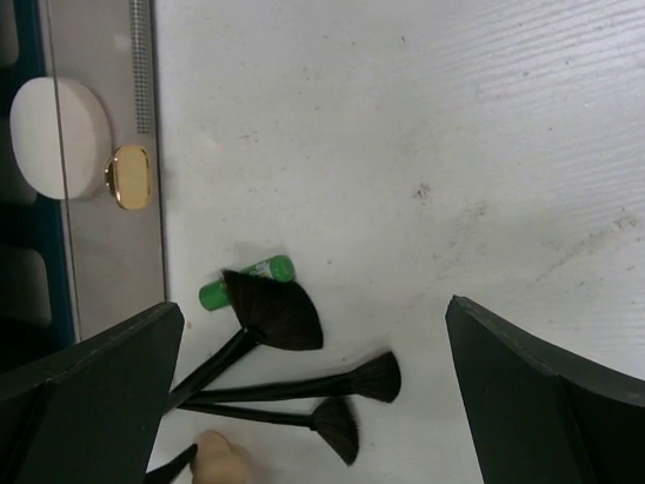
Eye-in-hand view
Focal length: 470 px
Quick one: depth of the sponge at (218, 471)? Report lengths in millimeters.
About 329 mm from the camera.
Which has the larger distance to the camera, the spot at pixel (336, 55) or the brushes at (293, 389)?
The brushes at (293, 389).
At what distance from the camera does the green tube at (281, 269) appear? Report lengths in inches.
Its depth is about 11.3 in.
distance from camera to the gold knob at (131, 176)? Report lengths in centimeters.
Looks like 28.4 cm.
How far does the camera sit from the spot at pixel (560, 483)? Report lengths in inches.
That's 3.0 in.
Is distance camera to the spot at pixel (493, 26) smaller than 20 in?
Yes.
